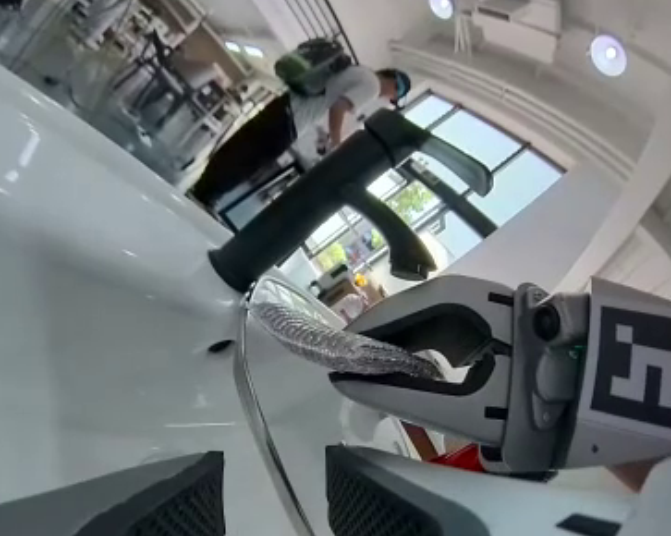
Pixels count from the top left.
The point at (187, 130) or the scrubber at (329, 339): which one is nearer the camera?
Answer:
scrubber at (329, 339)
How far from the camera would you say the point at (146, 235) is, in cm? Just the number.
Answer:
14.8
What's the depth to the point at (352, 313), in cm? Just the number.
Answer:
318.6
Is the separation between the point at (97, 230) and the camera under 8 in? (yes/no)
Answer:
Yes
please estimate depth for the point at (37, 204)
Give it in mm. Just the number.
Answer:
81
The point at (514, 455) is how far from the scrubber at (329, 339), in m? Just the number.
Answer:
0.121
